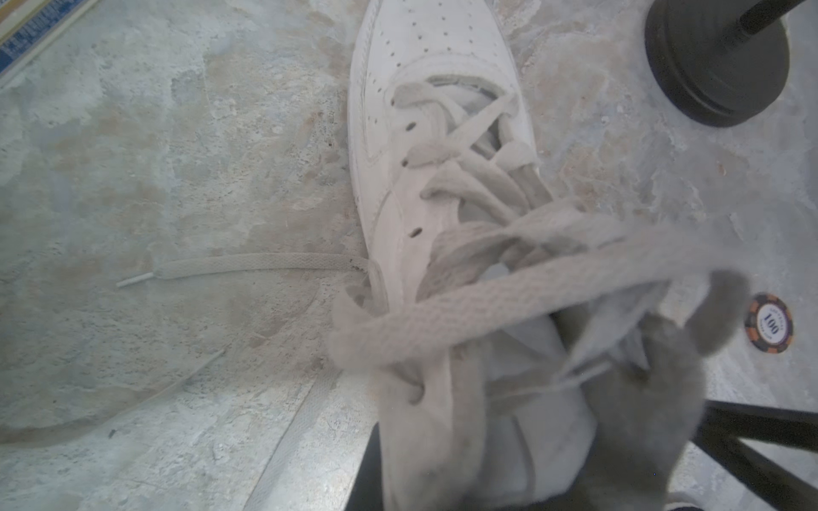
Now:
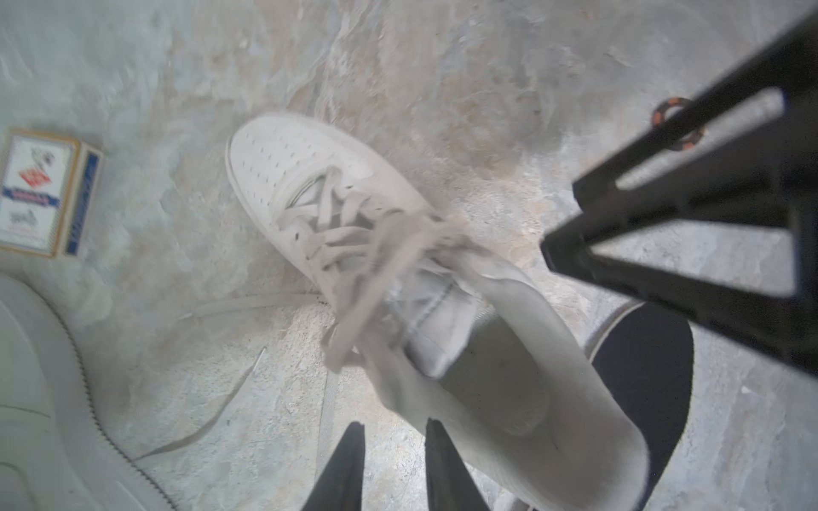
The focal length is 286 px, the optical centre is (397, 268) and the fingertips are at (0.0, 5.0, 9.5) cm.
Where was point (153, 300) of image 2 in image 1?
[88, 200]
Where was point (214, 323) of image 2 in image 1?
[165, 278]
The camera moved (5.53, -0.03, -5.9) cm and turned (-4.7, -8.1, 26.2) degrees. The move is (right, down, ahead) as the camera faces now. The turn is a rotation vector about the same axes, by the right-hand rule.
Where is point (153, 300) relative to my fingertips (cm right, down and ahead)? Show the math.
Same point in image 1: (88, 200)
Lens distortion: small
Without the rotation = (88, 200) rotated by (4.7, 8.1, -26.2) degrees = (160, 304)
Parallax in x = 160 - 153 = 7 px, too small to triangulate
Depth ≈ 22.0 cm
Right of the camera ≈ -18.7 cm
Down from the camera ≈ 2.3 cm
From the fingertips = (right, down, depth) - fingertips = (-18.7, 2.3, 22.0) - (0.0, 5.0, 9.5) = (-18.7, -2.7, 12.5) cm
Would closing now pinch that exact spot? no
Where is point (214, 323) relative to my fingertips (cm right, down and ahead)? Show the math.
Same point in image 1: (165, 278)
Lens distortion: small
Without the rotation = (165, 278) rotated by (4.7, 8.1, -26.2) degrees = (246, 338)
Parallax in x = 246 - 214 = 32 px
Pixels from centre = 246 - 397 = -151 px
Depth = (focal length · move right - pixels from centre · move ahead) / parallax = (286 · 5.53 - (-151) · (-5.9)) / 32 = (1581.58 - 890.9) / 32 = 690.68 / 32 = 21.6 cm
Right of the camera ≈ -13.8 cm
Down from the camera ≈ 3.8 cm
From the fingertips = (right, down, depth) - fingertips = (-13.8, 3.8, 21.6) - (0.0, 5.0, 9.5) = (-13.8, -1.2, 12.1) cm
Would closing now pinch that exact spot? no
